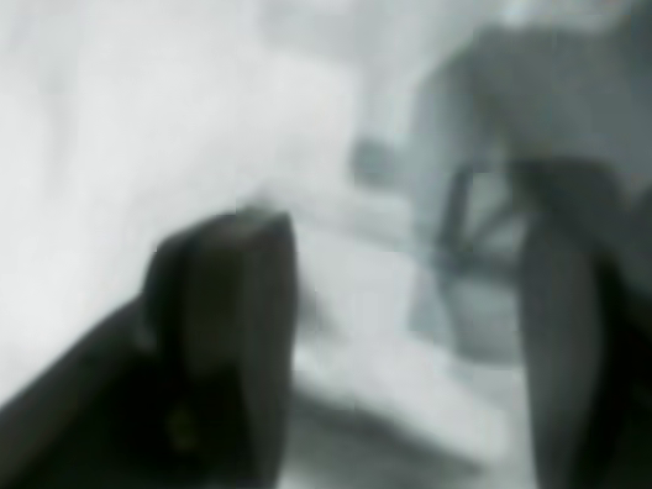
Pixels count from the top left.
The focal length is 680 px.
What's the depth to the spot at pixel 492,296? Answer: 0.169 m
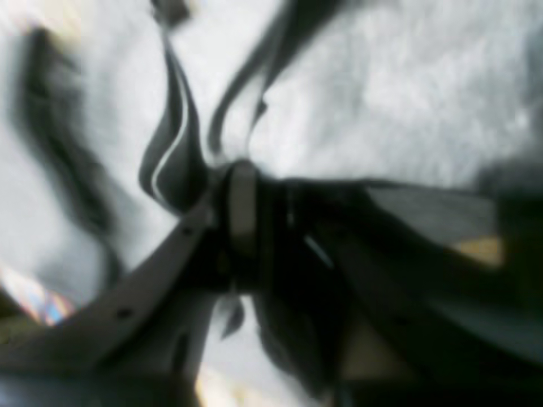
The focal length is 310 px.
What's the depth to the spot at pixel 189,229? Answer: 0.085 m
